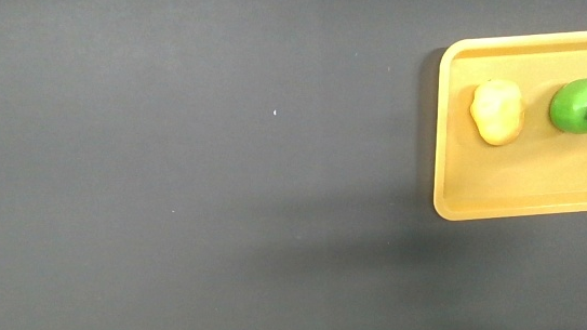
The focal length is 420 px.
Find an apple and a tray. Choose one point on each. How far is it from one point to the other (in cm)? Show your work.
Apple: at (573, 101), depth ≈ 58.2 cm
Tray: at (539, 173), depth ≈ 65.5 cm
Gap across the image ≈ 9.6 cm
Depth gap = 65.5 - 58.2 = 7.3 cm
Straight-line distance = √(gap across the image² + depth gap²) = √(9.6² + 7.3²) = 12.1 cm
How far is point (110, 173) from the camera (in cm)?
64.6
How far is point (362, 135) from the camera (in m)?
0.639
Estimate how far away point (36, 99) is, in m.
0.615
